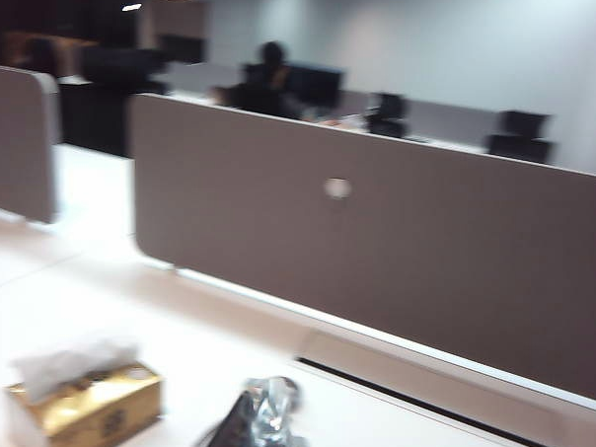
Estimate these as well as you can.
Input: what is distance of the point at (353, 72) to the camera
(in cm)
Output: ~393.3 cm
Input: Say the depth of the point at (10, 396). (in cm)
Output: ~46.6 cm
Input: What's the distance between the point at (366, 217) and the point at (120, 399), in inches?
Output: ~16.7 in
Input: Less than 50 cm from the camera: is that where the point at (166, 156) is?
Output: no
